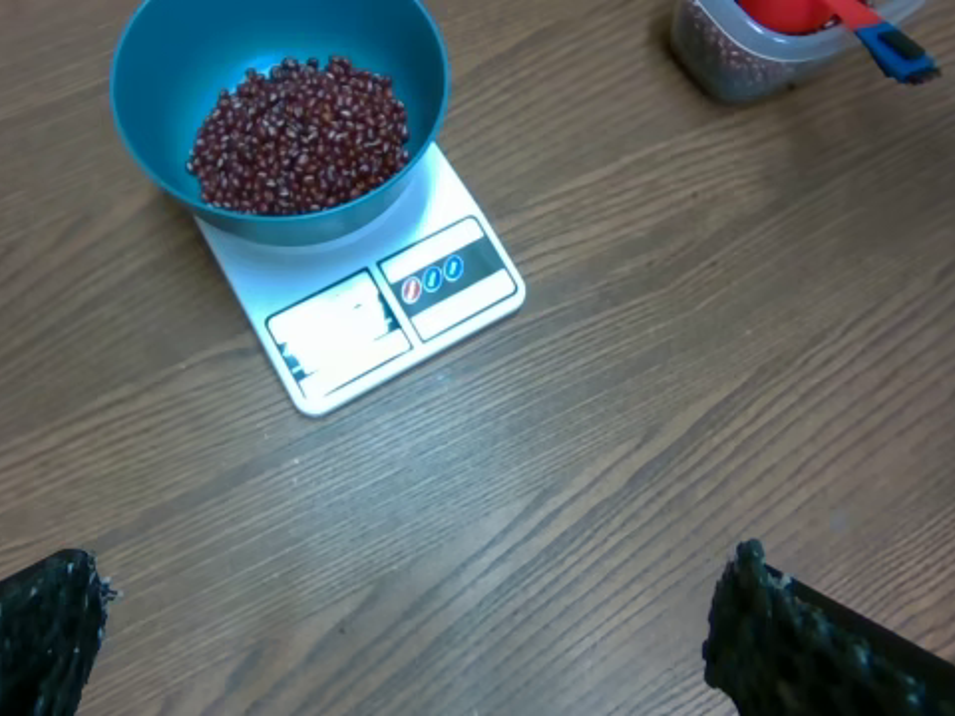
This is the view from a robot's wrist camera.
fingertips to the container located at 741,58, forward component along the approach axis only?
14.6 inches.
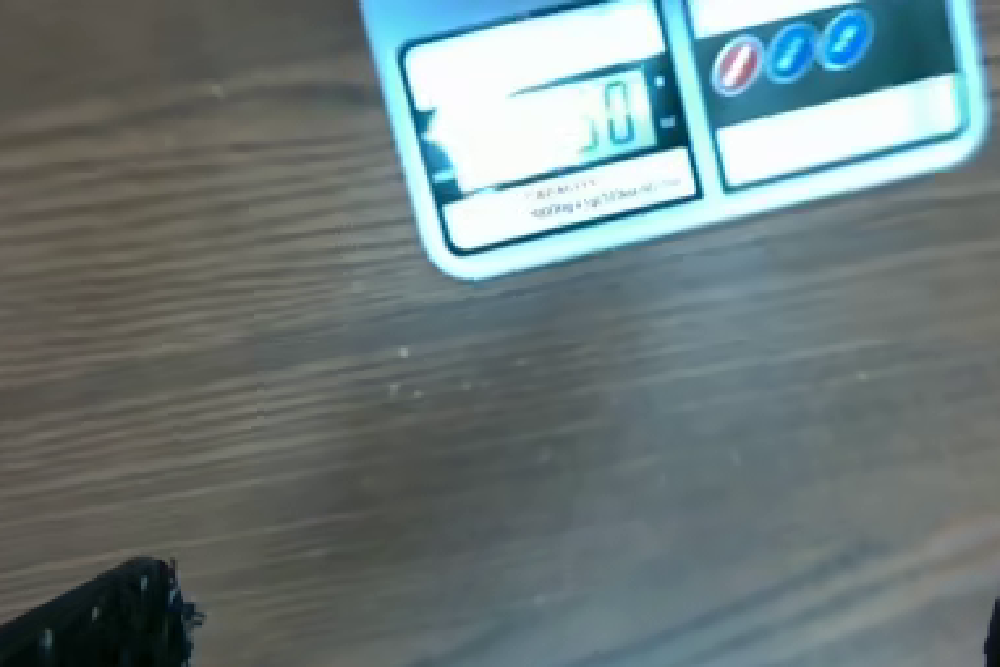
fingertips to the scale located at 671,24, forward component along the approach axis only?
6.1 inches.
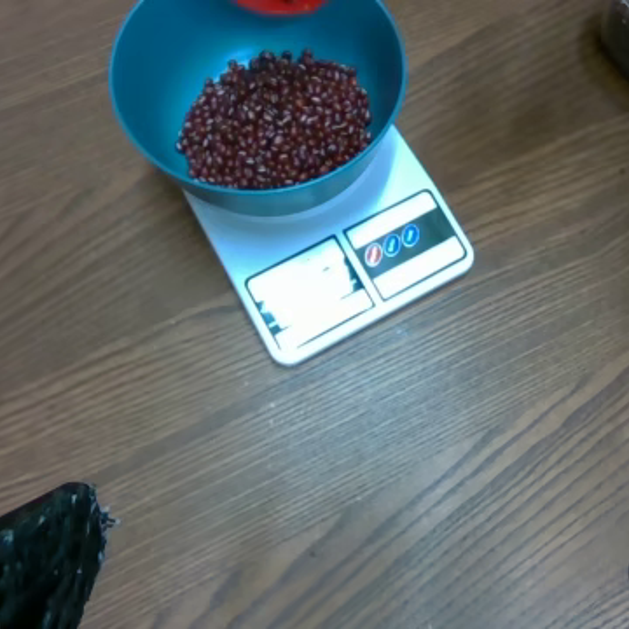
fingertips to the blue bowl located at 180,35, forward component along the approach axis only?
12.9 inches.
